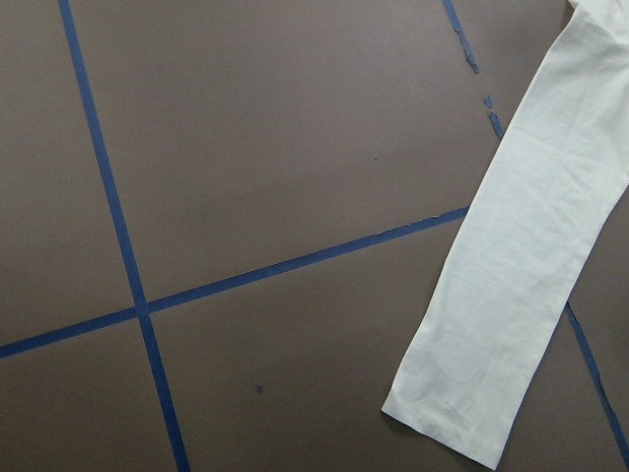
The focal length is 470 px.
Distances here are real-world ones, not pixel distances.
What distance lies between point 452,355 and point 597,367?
15.3 cm

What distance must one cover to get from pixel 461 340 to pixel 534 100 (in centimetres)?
28.1

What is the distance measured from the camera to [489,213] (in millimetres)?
490

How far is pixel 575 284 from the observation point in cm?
48.8

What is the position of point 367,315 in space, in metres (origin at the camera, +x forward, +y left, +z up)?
(0.451, -0.051, -0.076)

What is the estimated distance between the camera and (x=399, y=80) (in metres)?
0.51

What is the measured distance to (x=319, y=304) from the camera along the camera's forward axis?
447mm

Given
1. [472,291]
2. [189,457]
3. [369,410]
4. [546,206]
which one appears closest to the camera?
[189,457]

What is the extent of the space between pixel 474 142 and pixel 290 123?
198 mm

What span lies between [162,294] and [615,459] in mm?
461

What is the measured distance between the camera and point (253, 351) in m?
0.43

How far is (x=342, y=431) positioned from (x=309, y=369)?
0.06 metres

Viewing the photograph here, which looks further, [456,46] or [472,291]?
[456,46]

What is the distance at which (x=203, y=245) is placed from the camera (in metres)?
0.44

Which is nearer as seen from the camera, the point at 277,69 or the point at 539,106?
the point at 277,69

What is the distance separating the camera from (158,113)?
1.519ft

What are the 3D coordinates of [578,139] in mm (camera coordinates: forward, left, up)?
(524, -293, 107)

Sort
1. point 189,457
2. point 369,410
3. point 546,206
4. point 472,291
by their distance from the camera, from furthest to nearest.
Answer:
point 546,206, point 472,291, point 369,410, point 189,457

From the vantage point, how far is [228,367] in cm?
42.3

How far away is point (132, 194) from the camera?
44.3cm

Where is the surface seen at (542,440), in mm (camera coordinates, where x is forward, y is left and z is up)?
(449, -218, -195)

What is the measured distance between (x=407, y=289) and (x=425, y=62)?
251mm
